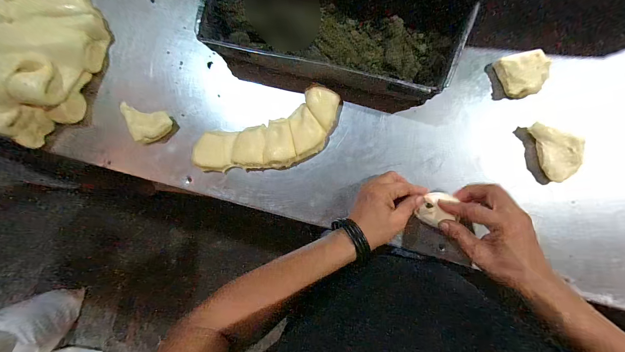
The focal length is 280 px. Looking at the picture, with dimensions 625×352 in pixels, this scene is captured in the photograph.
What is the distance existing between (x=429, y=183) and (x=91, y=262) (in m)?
1.118

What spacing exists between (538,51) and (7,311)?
73.58 inches

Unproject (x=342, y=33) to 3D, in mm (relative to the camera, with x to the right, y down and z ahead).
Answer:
(44, -209, 405)

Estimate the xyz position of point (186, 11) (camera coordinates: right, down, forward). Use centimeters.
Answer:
(-21.3, -27.8, 46.8)

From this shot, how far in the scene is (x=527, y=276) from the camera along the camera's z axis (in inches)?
11.28

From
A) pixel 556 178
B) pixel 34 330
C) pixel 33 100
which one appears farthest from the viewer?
pixel 34 330

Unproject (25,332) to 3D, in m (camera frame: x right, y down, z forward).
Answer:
(-1.227, 0.667, 1.183)

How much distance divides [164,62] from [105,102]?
0.119 m

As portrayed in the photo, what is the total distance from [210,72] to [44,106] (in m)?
0.257

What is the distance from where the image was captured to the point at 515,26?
1.235ft

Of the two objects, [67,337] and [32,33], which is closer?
[32,33]

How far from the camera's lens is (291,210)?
431 millimetres

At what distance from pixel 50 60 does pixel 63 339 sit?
1.575 metres

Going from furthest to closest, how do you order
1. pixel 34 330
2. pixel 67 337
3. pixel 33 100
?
pixel 67 337
pixel 34 330
pixel 33 100

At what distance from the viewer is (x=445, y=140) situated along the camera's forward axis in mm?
410

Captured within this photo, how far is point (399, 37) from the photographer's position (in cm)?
38.4

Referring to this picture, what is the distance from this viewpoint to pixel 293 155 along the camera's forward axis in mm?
417

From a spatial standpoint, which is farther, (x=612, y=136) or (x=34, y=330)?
(x=34, y=330)

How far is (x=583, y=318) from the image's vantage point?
0.851 ft

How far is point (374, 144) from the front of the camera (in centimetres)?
42.3

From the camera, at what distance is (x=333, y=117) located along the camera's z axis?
0.422m

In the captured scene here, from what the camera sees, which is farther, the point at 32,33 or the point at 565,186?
the point at 32,33

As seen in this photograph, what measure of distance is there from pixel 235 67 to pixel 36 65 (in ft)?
0.948
